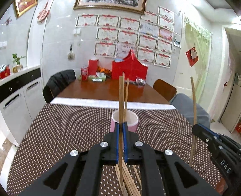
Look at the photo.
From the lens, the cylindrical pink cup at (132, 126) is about 0.251 m away.
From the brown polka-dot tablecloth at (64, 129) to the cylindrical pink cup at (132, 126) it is 0.263 m.
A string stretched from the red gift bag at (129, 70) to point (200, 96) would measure 1.865 m.
